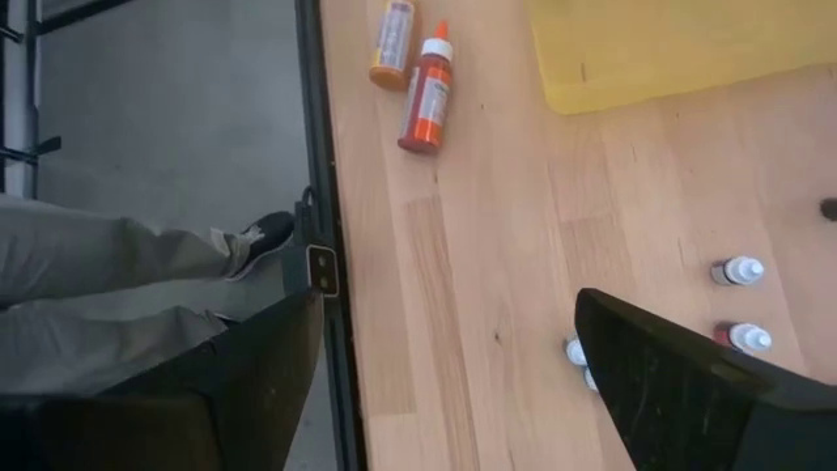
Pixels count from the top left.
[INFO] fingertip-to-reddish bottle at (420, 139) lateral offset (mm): left: 8
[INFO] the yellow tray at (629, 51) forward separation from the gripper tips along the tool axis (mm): 281
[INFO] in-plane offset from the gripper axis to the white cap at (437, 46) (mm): right: 6; up: 78
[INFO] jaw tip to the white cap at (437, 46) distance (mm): 307
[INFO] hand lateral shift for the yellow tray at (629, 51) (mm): right: 164
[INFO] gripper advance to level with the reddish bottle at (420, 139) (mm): 260
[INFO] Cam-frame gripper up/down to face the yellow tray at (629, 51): up
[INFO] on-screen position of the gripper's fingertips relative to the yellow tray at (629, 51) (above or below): below
